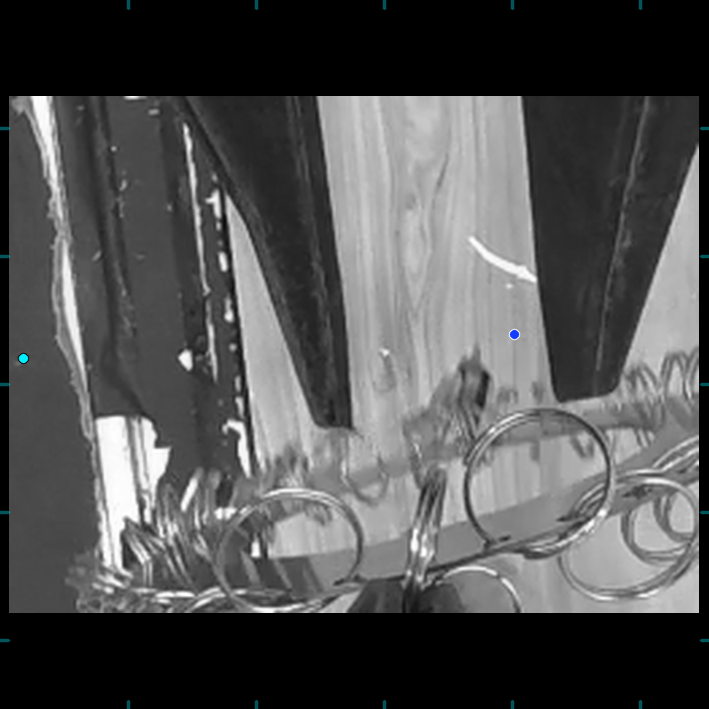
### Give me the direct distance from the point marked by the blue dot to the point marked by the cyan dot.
Somewhere around 7.9 inches.

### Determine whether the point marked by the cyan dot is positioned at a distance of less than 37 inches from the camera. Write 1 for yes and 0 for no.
1

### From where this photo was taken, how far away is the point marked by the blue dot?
Estimated at 17.4 inches.

